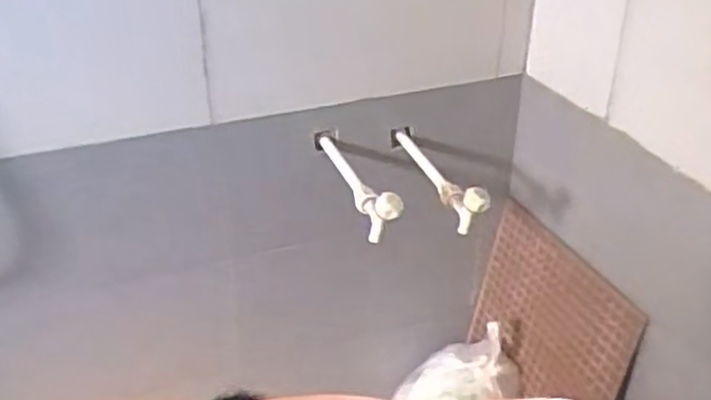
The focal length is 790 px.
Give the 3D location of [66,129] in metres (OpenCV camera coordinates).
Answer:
(-0.480, -0.118, 1.313)

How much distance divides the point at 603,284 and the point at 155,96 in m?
0.921

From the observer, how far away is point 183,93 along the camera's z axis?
1346 mm

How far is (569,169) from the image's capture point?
162.0 centimetres

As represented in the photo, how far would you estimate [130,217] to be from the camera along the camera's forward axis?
1498mm

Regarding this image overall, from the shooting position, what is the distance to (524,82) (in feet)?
5.248

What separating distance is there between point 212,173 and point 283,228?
8.23 inches

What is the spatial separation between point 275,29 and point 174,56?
0.570 ft

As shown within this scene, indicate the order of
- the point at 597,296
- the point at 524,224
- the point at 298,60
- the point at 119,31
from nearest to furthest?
1. the point at 119,31
2. the point at 298,60
3. the point at 597,296
4. the point at 524,224

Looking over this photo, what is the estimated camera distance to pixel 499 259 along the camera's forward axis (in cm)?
179.4

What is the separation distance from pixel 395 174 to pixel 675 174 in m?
0.510

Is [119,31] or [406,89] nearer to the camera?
[119,31]

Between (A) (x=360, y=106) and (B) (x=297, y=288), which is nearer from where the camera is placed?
(A) (x=360, y=106)

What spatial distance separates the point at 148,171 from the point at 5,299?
33.3 cm

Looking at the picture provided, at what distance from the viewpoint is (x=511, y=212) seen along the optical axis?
5.898 ft

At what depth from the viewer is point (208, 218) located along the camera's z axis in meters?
1.570

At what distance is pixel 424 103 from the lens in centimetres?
157.5

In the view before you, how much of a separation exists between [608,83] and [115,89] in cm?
88.4

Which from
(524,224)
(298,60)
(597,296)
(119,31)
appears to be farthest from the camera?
(524,224)

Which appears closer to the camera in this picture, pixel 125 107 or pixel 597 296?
pixel 125 107

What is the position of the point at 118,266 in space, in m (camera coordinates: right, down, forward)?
(-0.462, 0.130, 1.539)

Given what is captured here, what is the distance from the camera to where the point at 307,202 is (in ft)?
5.261

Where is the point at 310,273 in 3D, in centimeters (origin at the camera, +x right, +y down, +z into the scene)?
(-9.6, 15.8, 168.9)
